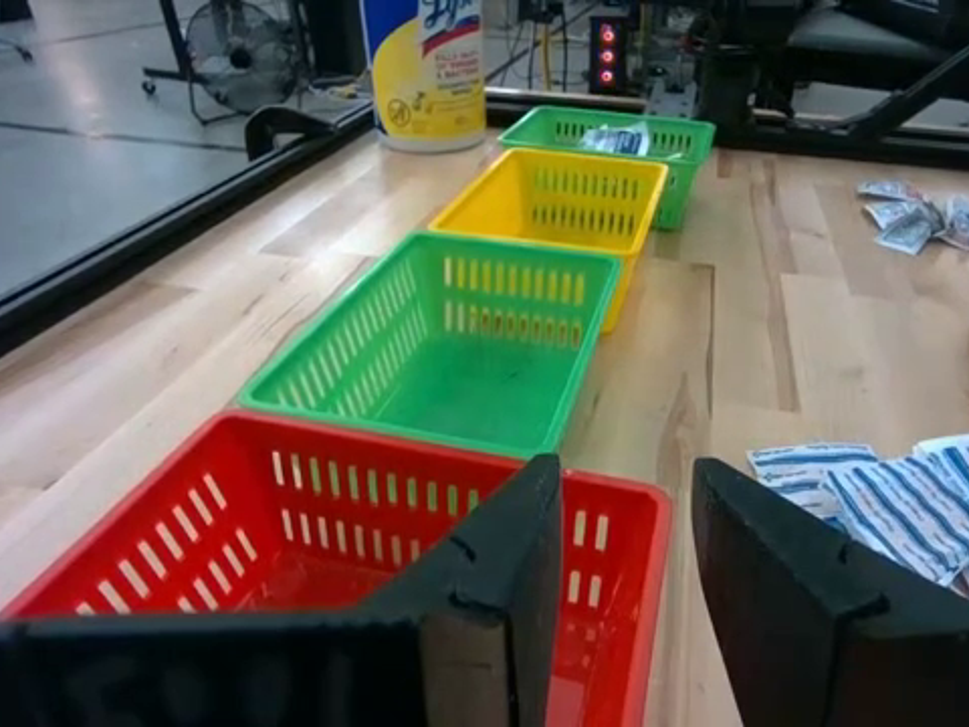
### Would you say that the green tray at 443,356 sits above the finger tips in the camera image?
Yes.

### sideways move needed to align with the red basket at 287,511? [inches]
For the red basket at 287,511: 4.7 in left.

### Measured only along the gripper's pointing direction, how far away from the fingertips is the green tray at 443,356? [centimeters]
About 25.5 cm.

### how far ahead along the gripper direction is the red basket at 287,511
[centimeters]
Roughly 11.9 cm ahead of the tips.

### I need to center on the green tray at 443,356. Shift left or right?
Left, as far as I can tell.

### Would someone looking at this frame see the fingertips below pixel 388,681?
No.

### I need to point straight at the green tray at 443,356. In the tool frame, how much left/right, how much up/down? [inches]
Shift 3.3 in left and 2.5 in down.

